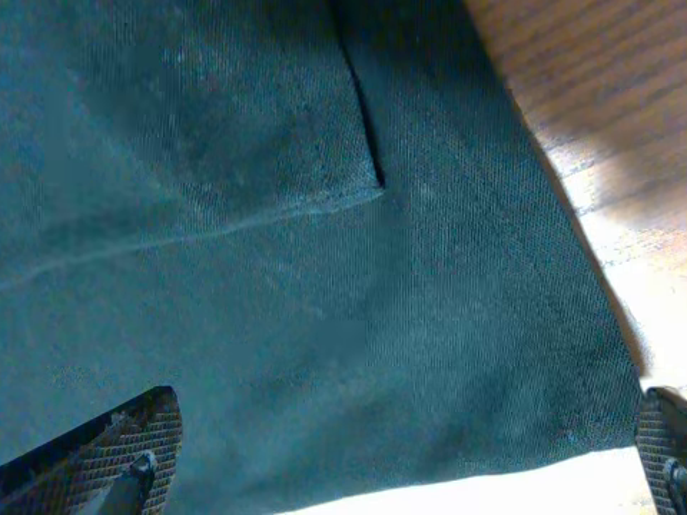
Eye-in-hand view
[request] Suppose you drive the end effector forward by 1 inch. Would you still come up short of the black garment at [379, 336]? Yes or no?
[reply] Yes.
